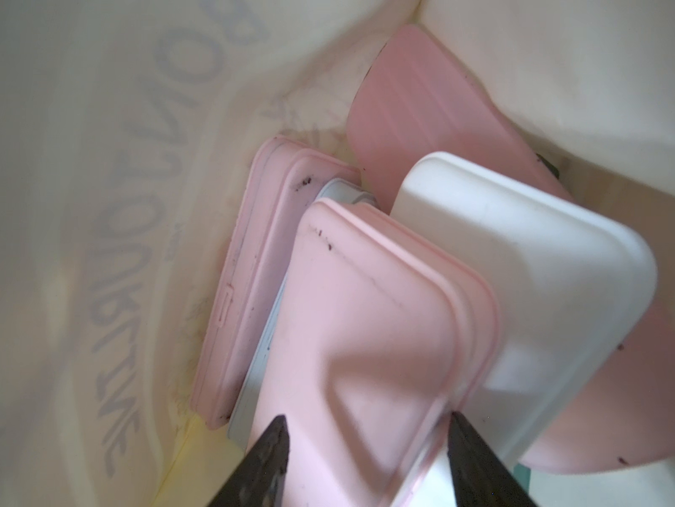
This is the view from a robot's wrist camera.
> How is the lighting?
The light is soft and a bit dim, with gentle shadows across the scene.
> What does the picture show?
Dark gripper tips reach towards several pink and white cases inside a pale bag with lettering on its side.
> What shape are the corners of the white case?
Smoothly rounded
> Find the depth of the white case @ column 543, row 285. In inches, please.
3 in
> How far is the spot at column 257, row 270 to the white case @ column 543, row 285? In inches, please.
6 in
